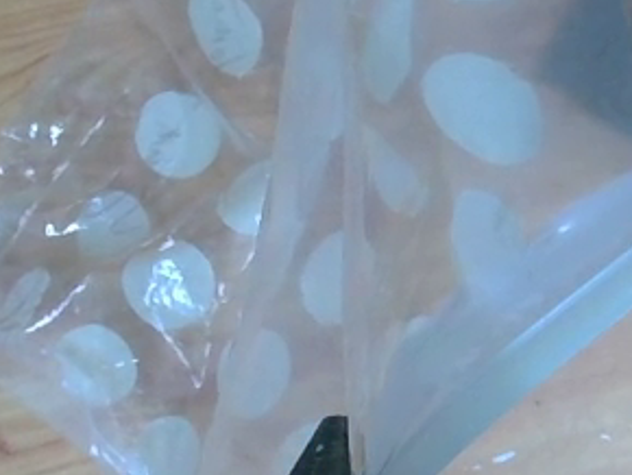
Prompt: Point (341, 428) and point (42, 428): which is further from the camera?
Response: point (42, 428)

Prompt: Find the depth of point (188, 83).
Response: 30.9 centimeters

Prompt: Please tell me the depth of point (247, 282) as seen from the camera.
Response: 30.6 centimeters

Prompt: How far does point (341, 428) sit from point (308, 327)?
Response: 15.8 centimeters

Prompt: Give me the range from the camera to point (153, 349).
Response: 30.8 centimeters

